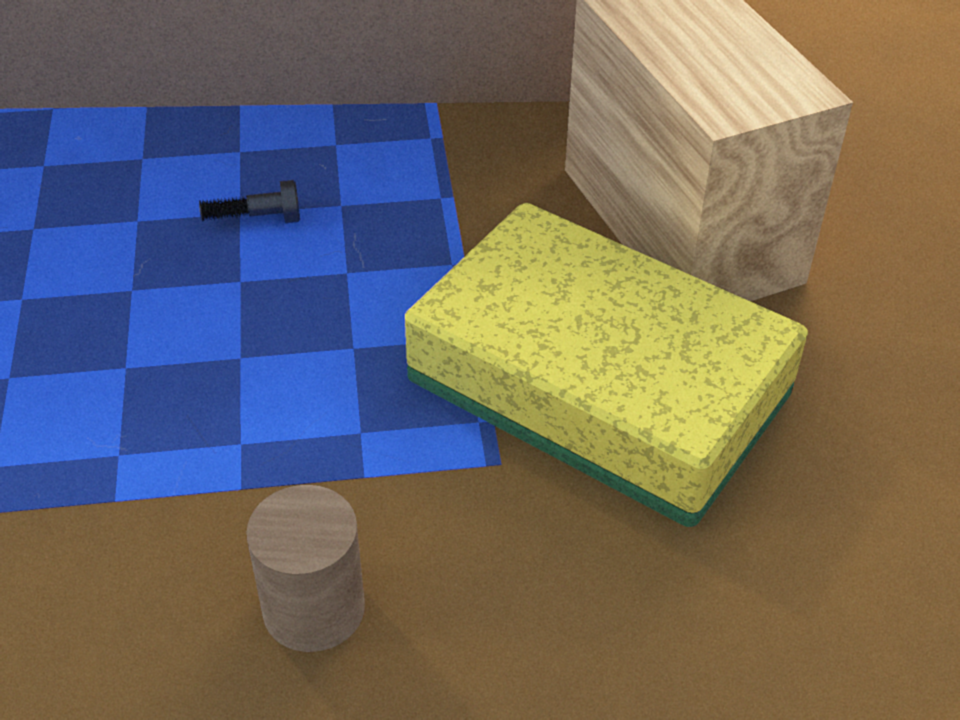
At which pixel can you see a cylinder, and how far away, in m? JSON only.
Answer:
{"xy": [307, 567], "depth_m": 0.325}

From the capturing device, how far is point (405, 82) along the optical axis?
51.5 centimetres

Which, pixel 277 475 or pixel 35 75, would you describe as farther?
pixel 35 75

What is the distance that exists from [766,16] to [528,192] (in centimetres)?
16.2

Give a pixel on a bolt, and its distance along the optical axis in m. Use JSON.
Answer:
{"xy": [256, 205], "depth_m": 0.462}

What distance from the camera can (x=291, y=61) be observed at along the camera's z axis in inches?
19.93

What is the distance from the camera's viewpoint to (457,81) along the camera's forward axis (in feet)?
1.691

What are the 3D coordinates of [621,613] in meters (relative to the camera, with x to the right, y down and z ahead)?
(0.039, 0.070, 0.359)

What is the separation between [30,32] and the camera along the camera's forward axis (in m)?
0.493

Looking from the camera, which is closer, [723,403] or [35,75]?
[723,403]

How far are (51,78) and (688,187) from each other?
25.9 centimetres

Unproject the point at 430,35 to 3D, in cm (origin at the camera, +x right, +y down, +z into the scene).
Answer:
(-1.9, -12.4, 50.0)

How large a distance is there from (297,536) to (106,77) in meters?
0.255

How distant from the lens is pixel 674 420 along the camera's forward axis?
368 mm

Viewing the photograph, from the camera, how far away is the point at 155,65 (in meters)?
0.506

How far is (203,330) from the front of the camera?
17.05 inches

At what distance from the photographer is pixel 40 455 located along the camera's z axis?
15.58 inches

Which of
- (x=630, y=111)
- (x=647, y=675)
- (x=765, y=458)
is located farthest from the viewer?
(x=630, y=111)

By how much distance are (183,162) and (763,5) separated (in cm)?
26.3
